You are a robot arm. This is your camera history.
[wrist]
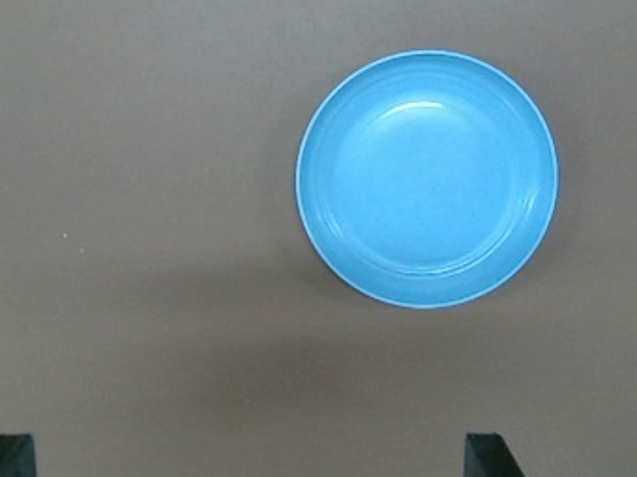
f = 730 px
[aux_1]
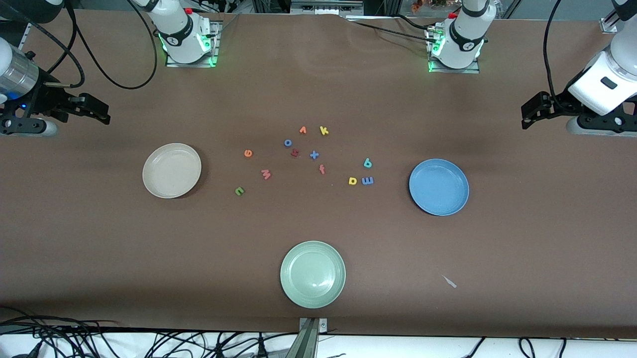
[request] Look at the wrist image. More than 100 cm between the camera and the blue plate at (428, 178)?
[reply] No
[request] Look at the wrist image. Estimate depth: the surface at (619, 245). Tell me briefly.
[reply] Roughly 58.4 cm from the viewpoint.
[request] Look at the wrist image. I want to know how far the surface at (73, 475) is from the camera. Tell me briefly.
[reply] Somewhere near 62.4 cm.
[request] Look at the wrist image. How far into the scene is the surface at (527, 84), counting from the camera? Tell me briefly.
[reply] The depth is 56.0 cm.
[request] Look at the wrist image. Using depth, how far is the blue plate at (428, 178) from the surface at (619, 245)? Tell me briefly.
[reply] roughly 16.3 cm
